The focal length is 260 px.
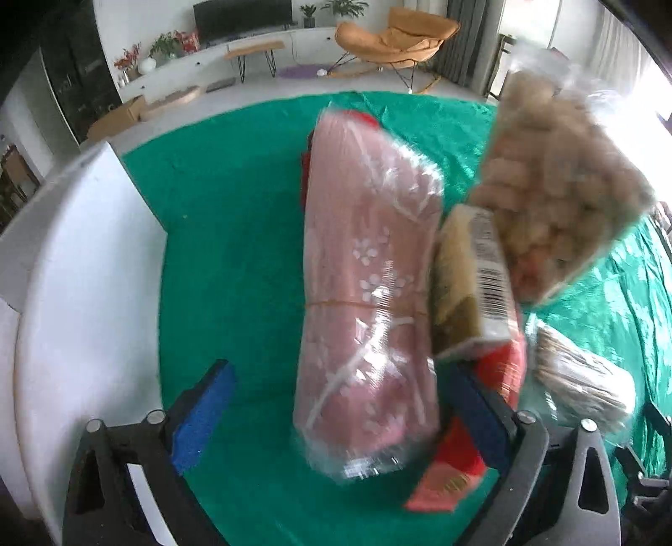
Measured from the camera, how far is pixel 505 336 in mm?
90

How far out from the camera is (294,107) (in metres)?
0.261

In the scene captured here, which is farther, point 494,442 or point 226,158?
point 226,158

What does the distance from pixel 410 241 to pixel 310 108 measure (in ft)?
0.825

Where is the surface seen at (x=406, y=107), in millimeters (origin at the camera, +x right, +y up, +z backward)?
(84, 231, -266)

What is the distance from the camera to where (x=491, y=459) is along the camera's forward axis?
0.062 m

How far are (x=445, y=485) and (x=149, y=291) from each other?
213 mm

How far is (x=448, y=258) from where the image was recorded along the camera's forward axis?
121 millimetres

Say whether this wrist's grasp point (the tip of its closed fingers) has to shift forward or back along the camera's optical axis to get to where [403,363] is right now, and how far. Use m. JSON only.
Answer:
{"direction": "back", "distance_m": 0.029}

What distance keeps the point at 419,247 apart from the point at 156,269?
183 mm

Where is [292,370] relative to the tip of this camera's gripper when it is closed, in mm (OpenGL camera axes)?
(-26, -10, -2)

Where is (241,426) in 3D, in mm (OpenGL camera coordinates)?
(-54, -75, -118)

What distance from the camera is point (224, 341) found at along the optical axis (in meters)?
0.140

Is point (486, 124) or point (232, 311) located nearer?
point (232, 311)

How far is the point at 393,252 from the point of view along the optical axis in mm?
110

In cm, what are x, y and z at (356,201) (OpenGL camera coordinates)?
(0.6, 3.7, -10.6)

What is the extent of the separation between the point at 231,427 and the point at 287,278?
95mm

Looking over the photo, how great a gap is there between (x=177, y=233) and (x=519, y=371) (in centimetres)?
24.9

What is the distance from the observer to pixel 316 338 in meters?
0.098

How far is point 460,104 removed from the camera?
289 millimetres

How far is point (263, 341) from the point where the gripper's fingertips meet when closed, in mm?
45

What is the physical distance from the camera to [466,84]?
1.512m

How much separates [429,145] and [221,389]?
0.885 feet

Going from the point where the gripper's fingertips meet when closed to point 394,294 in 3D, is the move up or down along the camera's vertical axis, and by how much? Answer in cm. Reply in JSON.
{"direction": "up", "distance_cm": 3.2}

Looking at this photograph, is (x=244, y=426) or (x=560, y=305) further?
(x=560, y=305)

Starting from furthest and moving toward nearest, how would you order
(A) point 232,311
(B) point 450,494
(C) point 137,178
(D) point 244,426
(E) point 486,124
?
(E) point 486,124 → (C) point 137,178 → (A) point 232,311 → (D) point 244,426 → (B) point 450,494

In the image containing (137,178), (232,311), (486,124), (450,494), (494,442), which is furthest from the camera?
(486,124)
